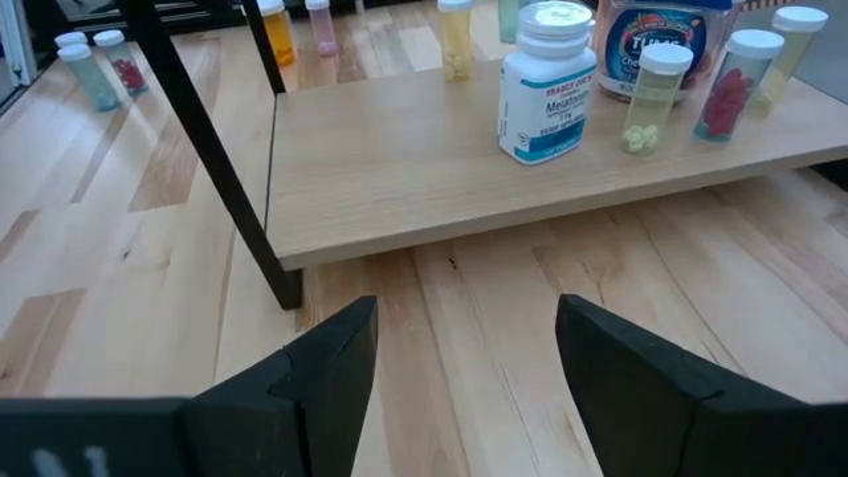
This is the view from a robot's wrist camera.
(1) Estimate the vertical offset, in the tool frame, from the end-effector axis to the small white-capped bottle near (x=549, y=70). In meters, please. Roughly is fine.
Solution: up by 0.06
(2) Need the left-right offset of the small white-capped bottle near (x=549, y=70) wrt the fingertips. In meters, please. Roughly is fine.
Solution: right by 0.05
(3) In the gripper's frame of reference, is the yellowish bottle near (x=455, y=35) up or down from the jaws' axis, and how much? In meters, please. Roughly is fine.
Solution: up by 0.09
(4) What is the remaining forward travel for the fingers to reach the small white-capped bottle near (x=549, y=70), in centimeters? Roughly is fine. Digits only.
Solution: 16
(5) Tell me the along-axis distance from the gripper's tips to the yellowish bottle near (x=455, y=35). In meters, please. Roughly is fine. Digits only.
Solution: 0.28
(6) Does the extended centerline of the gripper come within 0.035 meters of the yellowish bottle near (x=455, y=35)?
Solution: No.
